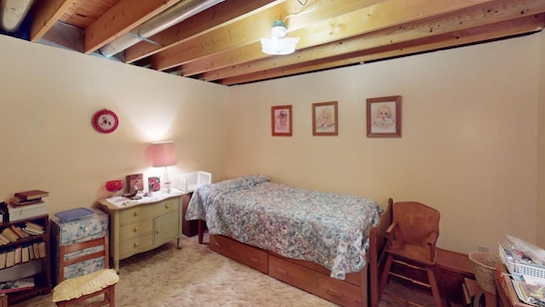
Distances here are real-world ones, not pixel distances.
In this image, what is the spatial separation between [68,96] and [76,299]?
2.11 meters

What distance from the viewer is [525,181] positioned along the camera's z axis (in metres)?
2.42

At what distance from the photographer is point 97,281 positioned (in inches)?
76.3

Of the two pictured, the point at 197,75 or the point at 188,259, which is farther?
the point at 197,75

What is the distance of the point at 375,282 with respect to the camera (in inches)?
84.4

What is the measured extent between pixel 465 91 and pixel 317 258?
2289 mm

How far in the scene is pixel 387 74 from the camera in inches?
121

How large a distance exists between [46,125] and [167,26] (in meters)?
1.76

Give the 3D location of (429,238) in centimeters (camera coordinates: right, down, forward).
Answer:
(145, 78, 232)

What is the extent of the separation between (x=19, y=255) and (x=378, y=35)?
3.93m

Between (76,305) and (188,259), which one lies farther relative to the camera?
(188,259)

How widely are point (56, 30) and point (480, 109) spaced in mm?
4507

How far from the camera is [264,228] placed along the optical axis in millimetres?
2683

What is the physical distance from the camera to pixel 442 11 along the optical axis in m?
1.87

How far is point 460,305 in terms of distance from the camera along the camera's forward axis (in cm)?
224

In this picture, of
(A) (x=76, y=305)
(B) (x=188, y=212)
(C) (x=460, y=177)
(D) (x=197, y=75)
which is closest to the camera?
(A) (x=76, y=305)

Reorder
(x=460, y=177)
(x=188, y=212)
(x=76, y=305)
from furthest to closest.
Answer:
(x=188, y=212) → (x=460, y=177) → (x=76, y=305)

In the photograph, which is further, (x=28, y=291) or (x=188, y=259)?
(x=188, y=259)

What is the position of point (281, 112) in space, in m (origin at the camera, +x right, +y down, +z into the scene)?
(0.13, -0.65, 4.03)

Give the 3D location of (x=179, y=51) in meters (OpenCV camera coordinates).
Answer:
(-1.15, -1.26, 3.13)

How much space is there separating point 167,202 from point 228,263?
110 centimetres

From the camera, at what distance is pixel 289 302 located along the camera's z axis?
7.59 ft

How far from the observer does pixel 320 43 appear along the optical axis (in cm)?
247
